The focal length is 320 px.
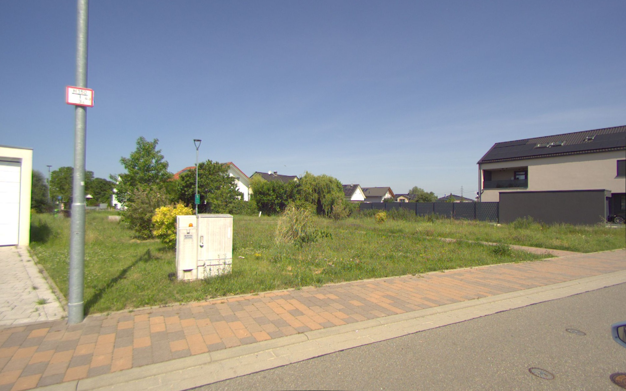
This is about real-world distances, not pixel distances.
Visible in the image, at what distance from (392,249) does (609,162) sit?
31.5m

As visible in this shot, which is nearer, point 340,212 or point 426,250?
point 426,250

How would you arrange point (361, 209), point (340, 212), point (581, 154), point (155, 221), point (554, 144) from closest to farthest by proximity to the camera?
point (155, 221)
point (340, 212)
point (581, 154)
point (554, 144)
point (361, 209)

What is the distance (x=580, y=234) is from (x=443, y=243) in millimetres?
7986

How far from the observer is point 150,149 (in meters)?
15.4

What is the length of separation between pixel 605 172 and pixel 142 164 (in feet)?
121

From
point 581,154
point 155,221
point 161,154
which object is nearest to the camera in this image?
point 155,221

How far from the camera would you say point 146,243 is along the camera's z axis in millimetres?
9359

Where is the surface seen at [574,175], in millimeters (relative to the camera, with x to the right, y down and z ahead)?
(24775, -2016, 30647)

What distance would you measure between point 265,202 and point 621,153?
1412 inches

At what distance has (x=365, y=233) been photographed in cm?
1408

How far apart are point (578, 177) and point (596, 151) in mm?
2538

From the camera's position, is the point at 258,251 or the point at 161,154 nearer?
the point at 258,251

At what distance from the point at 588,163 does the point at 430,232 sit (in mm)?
25040

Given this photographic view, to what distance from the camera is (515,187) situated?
34.6m

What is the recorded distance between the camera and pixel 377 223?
64.6ft

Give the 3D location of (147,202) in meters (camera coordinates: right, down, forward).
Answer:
(-5.63, 0.16, 10.76)

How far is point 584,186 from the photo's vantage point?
30.0m

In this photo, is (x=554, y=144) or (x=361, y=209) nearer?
(x=554, y=144)

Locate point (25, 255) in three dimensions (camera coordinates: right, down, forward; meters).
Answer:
(-6.32, 1.20, 6.99)

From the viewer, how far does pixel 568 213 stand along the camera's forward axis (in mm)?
28969

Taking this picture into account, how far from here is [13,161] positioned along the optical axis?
844cm

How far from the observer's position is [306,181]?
4834cm
